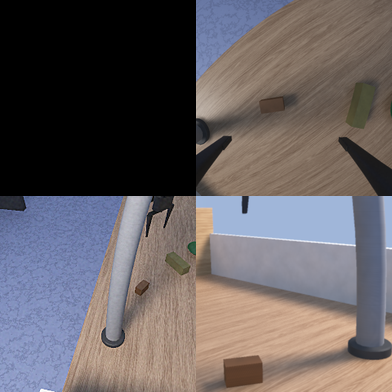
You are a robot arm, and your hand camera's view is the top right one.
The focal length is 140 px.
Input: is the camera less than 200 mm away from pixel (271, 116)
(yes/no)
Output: No.
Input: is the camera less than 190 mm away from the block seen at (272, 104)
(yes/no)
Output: No.
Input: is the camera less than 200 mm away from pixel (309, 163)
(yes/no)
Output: No.
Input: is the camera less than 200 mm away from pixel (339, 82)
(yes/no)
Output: No.
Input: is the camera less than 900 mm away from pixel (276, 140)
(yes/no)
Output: Yes.
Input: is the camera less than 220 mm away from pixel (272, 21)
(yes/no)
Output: No.
